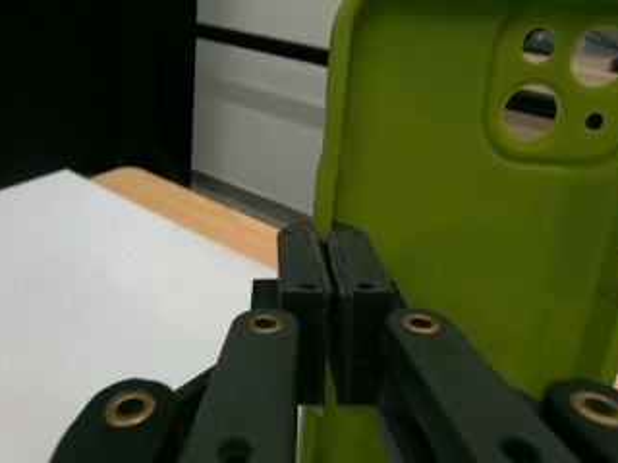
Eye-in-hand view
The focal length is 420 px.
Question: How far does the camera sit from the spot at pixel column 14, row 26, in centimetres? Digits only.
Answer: 102.8

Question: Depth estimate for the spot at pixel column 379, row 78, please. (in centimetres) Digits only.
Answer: 10.6

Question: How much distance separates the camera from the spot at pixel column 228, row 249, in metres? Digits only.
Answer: 0.420

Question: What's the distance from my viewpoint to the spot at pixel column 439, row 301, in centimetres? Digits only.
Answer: 12.6

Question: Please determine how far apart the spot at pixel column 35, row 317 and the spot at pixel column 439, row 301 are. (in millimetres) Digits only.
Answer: 310

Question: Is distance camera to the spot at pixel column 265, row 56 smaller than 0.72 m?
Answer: Nope.

